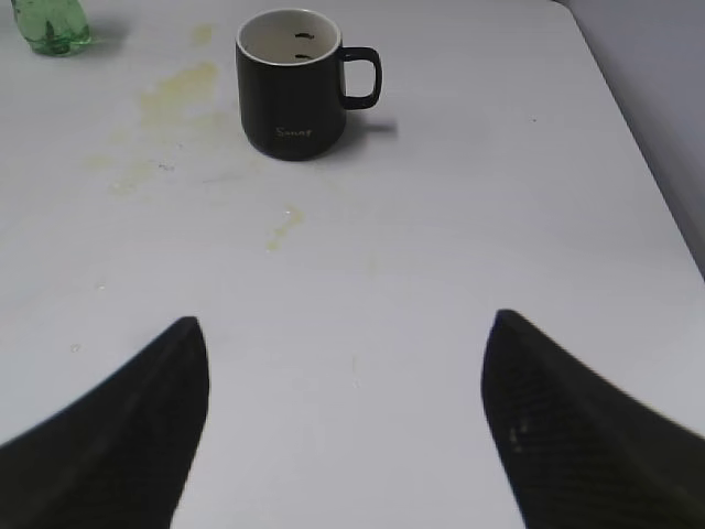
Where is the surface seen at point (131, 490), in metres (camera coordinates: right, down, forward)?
(-0.033, 0.036, 0.080)

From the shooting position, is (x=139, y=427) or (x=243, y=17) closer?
(x=139, y=427)

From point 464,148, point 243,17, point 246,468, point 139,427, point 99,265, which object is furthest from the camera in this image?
point 243,17

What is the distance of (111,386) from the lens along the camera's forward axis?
0.288ft

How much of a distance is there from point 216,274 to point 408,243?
138 millimetres

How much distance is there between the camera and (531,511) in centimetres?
10.0

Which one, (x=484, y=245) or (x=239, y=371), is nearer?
(x=239, y=371)

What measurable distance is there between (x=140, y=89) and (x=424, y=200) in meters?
0.281

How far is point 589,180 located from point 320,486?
316 millimetres

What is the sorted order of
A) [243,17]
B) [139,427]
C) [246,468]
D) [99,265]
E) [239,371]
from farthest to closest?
1. [243,17]
2. [99,265]
3. [239,371]
4. [246,468]
5. [139,427]

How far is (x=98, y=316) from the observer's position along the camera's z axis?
0.349 meters

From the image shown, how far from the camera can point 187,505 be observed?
284 mm

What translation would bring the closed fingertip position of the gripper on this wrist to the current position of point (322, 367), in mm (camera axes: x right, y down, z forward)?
(-19, 51, 213)

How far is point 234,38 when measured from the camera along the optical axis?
55.4 centimetres

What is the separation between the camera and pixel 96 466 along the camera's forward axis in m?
0.068

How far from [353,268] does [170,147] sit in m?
0.193

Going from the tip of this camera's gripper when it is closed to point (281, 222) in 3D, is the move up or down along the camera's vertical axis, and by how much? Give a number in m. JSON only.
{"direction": "up", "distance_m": 0.042}

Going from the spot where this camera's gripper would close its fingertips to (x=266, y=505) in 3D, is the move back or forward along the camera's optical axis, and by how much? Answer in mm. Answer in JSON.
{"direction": "forward", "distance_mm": 165}

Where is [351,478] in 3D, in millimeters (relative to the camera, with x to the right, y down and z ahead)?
(-2, 128, 296)

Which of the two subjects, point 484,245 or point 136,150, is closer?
point 484,245

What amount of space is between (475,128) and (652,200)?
153mm

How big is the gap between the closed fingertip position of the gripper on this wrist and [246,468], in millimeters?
209

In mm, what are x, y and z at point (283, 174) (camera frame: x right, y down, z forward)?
(-57, -56, 434)

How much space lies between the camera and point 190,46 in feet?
1.776

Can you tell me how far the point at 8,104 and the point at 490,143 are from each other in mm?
421

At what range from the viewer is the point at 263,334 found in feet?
1.136

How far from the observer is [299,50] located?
0.454 m
